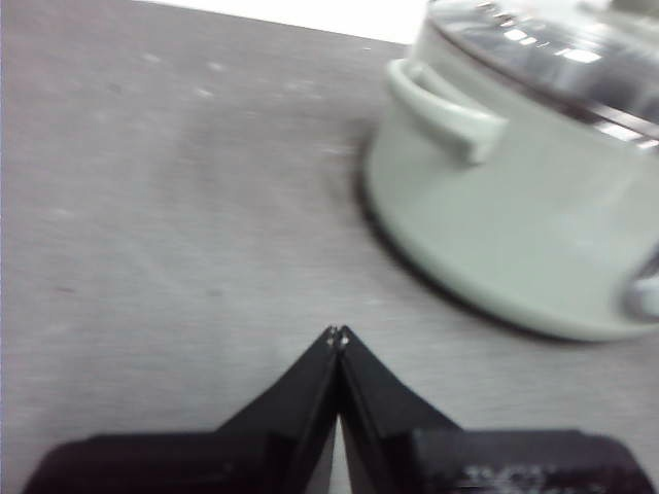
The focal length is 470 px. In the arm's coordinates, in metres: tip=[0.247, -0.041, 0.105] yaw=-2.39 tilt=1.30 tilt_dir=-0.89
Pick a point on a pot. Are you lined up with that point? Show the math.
Pot: at (515, 215)
Spot straight below the gripper: below the picture
Offset right in the picture: about 0.095 m
Offset up in the picture: about 0.111 m
Picture right, in the arm's axes = (cos(yaw), sin(yaw)) = (cos(-2.39), sin(-2.39)) = (-0.731, -0.683)
Picture up, in the arm's axes = (-sin(yaw), cos(yaw)) = (0.683, -0.731)
Move = offset right * picture right + offset up * picture up = 0.095 * (-0.731, -0.683) + 0.111 * (0.683, -0.731) = (0.006, -0.146) m
Target = tip + move = (0.247, -0.041) + (0.006, -0.146) = (0.253, -0.187) m
Distance to move = sqrt(0.006^2 + (-0.146)^2) = 0.146 m
Lined up (within 0.02 m)? 0.146 >= 0.02, so no
